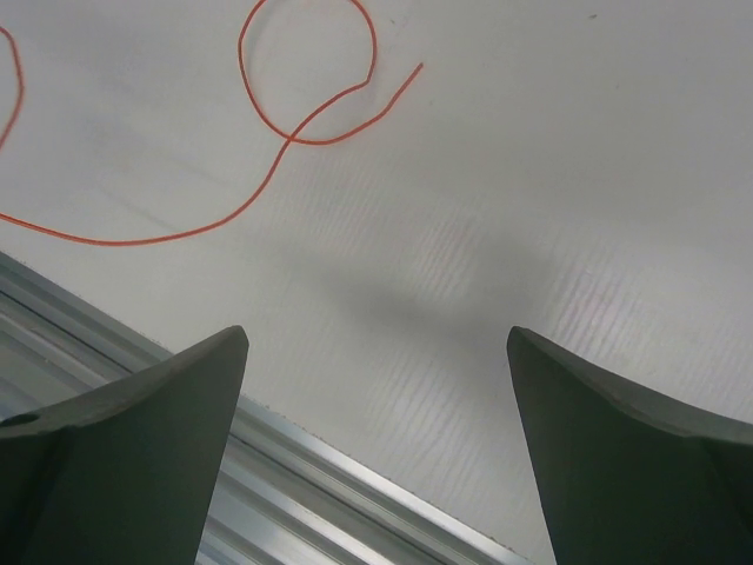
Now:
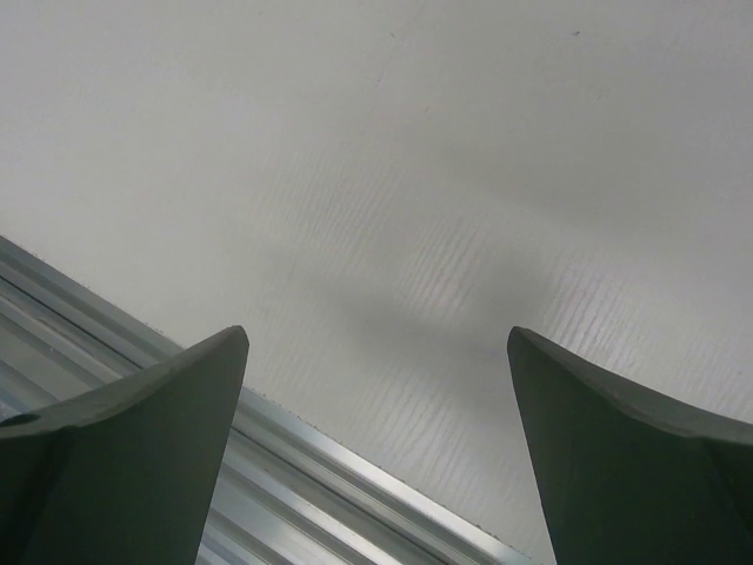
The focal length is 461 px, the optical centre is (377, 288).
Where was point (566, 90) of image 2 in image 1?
[575, 81]
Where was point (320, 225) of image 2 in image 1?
[318, 228]
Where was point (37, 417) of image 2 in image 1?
on the gripper
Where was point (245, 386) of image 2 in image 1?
[245, 393]
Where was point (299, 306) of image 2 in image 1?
[299, 313]
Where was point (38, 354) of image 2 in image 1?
[32, 365]
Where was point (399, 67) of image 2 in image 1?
[397, 60]
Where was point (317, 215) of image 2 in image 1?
[314, 218]
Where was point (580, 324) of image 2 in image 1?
[591, 328]
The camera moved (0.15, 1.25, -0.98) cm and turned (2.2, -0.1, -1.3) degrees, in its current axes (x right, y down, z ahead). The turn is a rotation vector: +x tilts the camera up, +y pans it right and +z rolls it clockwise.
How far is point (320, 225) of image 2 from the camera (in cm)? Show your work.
In image 1: (318, 228)
Lens distortion: small
Corrected for the turn = (318, 228) rotated by (-2.2, 0.1, 1.3) degrees = (320, 245)
Disparity in y = 245 - 225 = 20 px
Pixels from centre = 245 - 288 = -43 px
Depth = (focal length * move down - pixels from centre * move ahead) / disparity = (461 * 1.25 - (-43) * (-0.98)) / 20 = (576.25 - 42.14) / 20 = 534.11 / 20 = 26.7 cm
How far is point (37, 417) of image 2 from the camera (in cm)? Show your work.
In image 1: it moves with the camera, so can't triangulate
Estimated depth ~ 7.8 cm
